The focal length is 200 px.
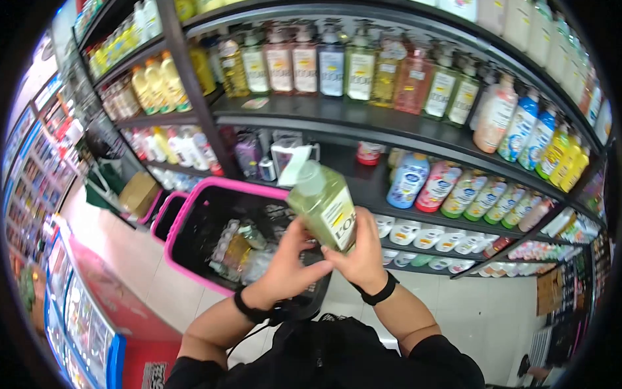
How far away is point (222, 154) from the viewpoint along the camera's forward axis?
69.8cm

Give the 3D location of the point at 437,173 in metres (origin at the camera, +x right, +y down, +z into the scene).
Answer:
(0.393, -0.062, 0.540)

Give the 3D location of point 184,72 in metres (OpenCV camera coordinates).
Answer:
(-0.358, -0.342, 0.411)

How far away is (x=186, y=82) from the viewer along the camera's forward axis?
44.1 centimetres

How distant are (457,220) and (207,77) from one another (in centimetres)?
109.8

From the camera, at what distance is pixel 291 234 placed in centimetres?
31.1

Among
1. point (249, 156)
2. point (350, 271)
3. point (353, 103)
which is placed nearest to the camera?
point (350, 271)

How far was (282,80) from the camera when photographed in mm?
504

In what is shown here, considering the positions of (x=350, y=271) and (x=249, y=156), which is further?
(x=249, y=156)

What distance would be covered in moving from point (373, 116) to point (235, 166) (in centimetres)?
52.2

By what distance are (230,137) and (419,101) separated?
2.297 ft

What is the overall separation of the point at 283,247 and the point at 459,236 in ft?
3.036

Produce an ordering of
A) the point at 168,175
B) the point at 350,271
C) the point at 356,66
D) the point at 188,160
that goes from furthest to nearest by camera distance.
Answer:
1. the point at 168,175
2. the point at 188,160
3. the point at 356,66
4. the point at 350,271

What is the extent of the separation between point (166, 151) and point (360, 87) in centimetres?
91.6

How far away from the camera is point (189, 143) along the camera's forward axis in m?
0.721

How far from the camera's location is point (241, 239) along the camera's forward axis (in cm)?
88.9

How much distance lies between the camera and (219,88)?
593 mm

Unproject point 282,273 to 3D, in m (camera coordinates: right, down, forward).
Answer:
(-0.042, 0.119, 0.287)

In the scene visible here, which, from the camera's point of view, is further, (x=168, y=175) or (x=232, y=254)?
(x=168, y=175)

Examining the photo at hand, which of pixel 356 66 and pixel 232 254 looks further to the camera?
pixel 232 254

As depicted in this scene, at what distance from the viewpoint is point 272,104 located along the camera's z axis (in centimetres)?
57.7

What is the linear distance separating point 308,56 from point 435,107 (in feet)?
1.188

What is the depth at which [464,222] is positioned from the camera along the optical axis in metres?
0.656
